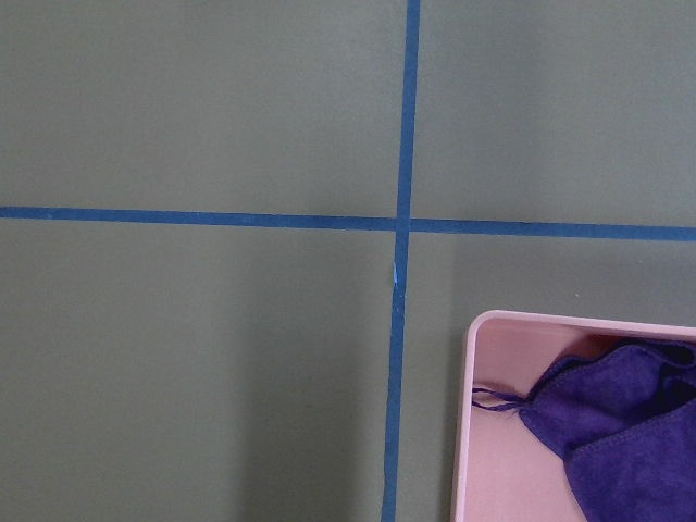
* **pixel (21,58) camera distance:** 43.4 cm
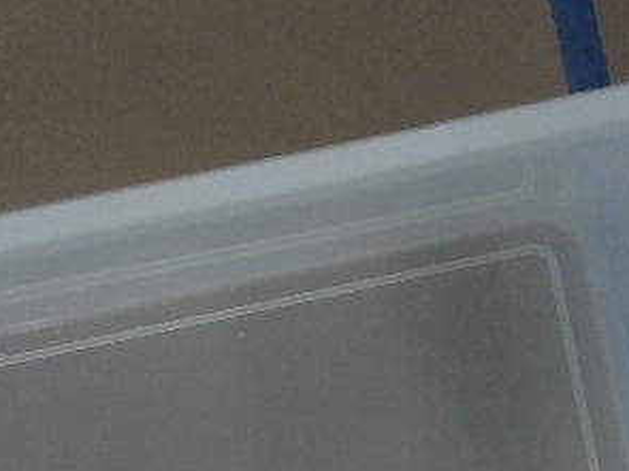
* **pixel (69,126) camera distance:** 22.9 cm
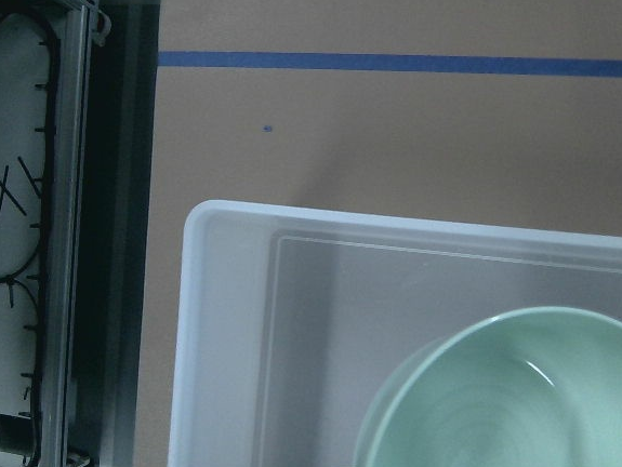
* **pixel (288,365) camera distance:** 31.9 cm
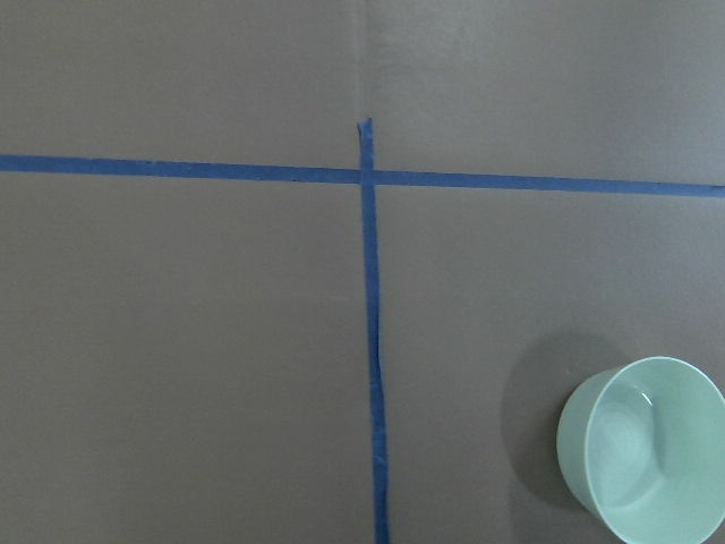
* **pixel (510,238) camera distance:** 36.6 cm
